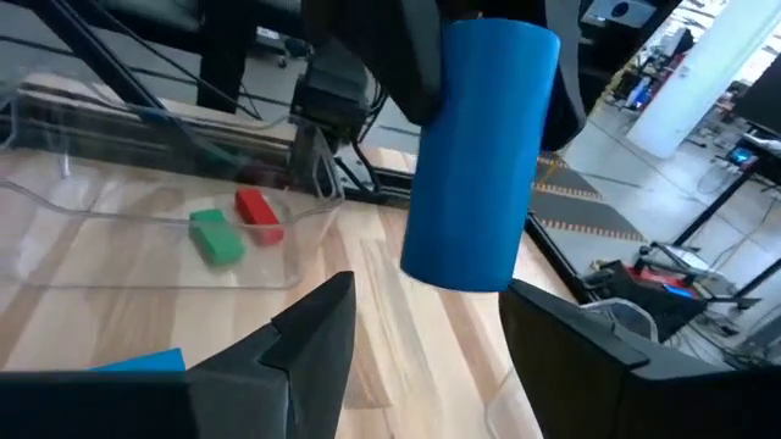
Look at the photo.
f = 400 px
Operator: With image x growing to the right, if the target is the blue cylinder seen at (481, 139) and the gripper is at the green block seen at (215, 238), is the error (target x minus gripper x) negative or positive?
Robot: Positive.
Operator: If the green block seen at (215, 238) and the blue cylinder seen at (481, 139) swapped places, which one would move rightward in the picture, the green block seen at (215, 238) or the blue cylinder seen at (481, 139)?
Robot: The green block.
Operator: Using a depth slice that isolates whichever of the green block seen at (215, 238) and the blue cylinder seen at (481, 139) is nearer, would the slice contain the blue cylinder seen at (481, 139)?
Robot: Yes.
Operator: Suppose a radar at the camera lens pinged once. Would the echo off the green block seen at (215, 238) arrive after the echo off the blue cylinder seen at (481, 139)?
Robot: Yes.
